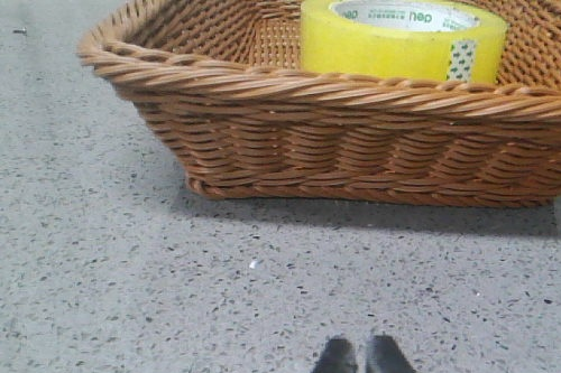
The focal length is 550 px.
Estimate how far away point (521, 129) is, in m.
0.209
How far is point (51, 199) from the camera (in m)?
0.239
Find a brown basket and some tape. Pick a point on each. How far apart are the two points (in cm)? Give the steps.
Brown basket: at (255, 126), depth: about 20.9 cm
Tape: at (440, 39), depth: about 25.6 cm
Gap across the image: about 9.1 cm
Depth gap = 25.6 - 20.9 = 4.7 cm
Total distance = sqrt(gap across the image^2 + depth gap^2) = sqrt(9.1^2 + 4.7^2) = 10.2 cm
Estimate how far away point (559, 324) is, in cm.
20.1
